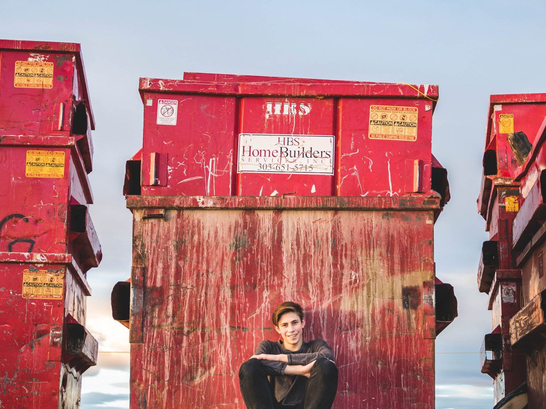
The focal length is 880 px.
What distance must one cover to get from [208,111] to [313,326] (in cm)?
177

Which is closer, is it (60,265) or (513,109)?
(60,265)

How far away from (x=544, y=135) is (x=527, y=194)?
2.65ft

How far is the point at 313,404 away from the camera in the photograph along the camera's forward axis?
223 inches

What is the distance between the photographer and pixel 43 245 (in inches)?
272

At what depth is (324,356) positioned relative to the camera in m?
5.74

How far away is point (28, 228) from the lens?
6.92 meters

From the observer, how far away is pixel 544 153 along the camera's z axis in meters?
6.80

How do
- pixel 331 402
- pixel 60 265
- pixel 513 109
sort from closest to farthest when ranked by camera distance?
pixel 331 402 → pixel 60 265 → pixel 513 109

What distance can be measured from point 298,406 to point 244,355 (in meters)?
0.53

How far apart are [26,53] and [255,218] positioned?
7.86 ft

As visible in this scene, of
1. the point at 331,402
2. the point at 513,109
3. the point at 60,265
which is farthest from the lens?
the point at 513,109

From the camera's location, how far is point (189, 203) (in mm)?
6361

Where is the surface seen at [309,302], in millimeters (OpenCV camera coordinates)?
(261, 699, 6207)

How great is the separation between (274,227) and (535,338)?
2.44m

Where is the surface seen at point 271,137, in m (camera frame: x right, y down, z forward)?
(0.00, -0.49, 6.54)

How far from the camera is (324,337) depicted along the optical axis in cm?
615

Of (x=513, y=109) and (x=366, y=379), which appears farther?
(x=513, y=109)

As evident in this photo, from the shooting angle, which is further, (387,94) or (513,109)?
(513,109)

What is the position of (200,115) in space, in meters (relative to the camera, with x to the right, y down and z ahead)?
(-0.53, -0.65, 6.57)

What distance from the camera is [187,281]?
20.6 feet

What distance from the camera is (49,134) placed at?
280 inches

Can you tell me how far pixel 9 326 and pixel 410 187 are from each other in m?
3.18
